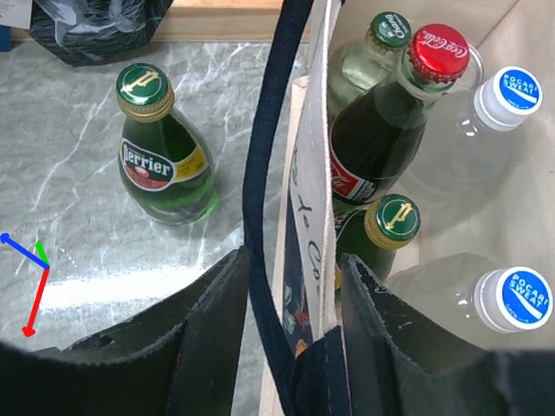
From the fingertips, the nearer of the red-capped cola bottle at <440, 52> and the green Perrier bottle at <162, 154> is the red-capped cola bottle.
